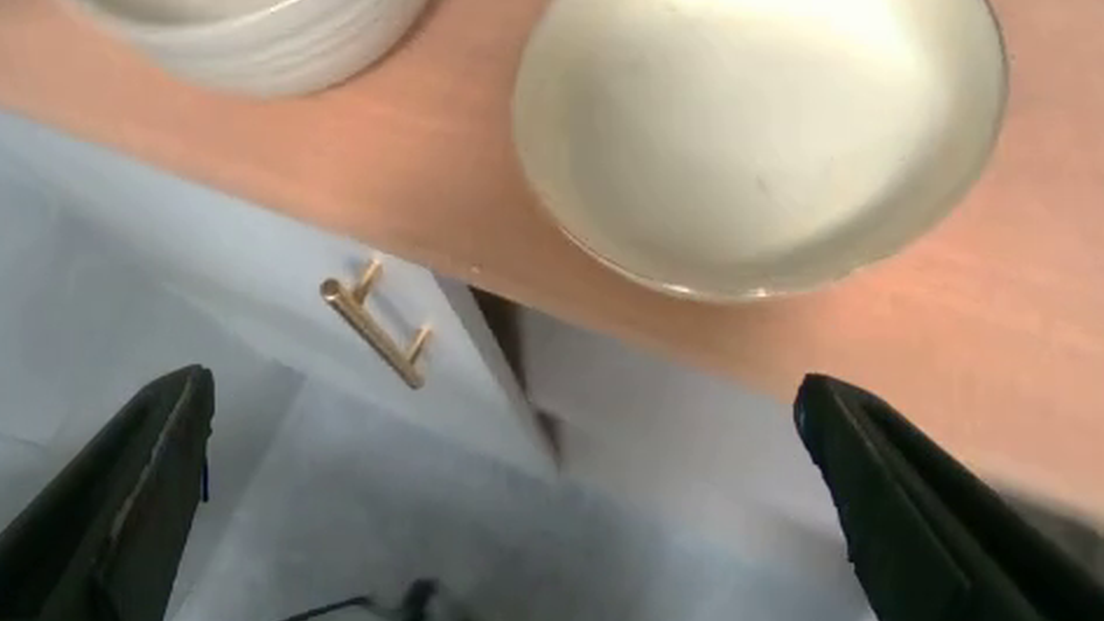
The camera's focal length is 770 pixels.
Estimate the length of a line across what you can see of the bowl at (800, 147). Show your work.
Real size: about 13.9 cm
Endpoints: (516, 147), (993, 147)
Apparent size = 993 - 516 = 477 px
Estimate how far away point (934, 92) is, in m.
0.237
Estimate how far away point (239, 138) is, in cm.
30.1
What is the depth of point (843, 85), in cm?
24.8
